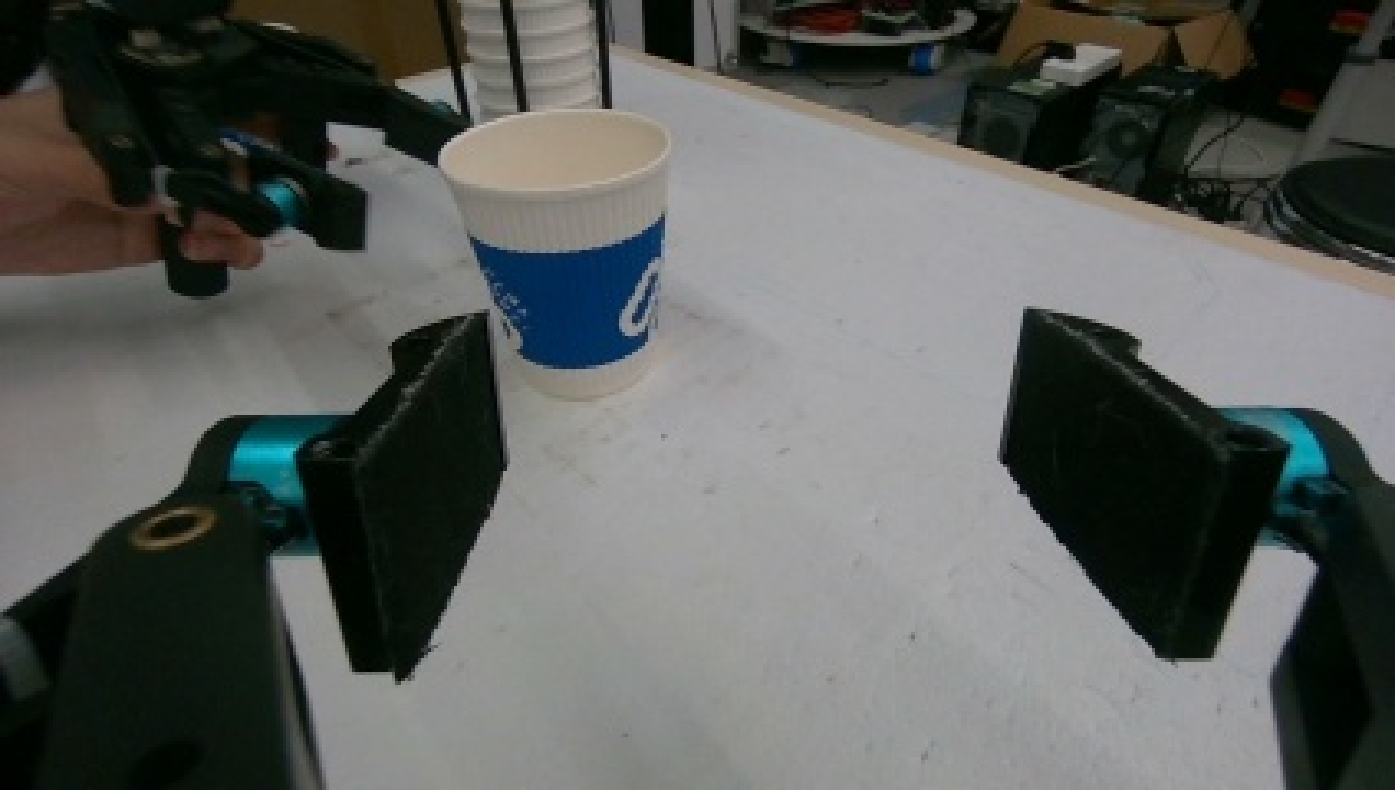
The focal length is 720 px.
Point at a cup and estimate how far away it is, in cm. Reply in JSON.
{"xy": [567, 248], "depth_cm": 23.4}
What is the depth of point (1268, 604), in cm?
20.8
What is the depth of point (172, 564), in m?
0.062
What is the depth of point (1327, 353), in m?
0.299
